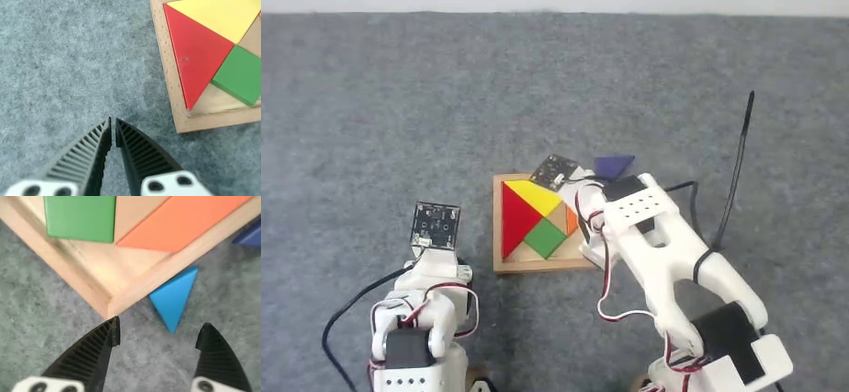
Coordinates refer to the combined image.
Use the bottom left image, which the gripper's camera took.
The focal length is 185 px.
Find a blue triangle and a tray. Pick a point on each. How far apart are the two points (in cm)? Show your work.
Blue triangle: pixel (173, 295), depth ≈ 12.5 cm
Tray: pixel (135, 283), depth ≈ 12.5 cm
Gap across the image ≈ 2.7 cm
Depth gap = 12.5 - 12.5 = 0.0 cm
Distance = sqrt(gap across the image^2 + depth gap^2) = sqrt(2.7^2 + 0.0^2) = 2.7 cm
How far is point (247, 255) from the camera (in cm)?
12.3
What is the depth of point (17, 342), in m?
0.152
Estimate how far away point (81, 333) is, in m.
0.150
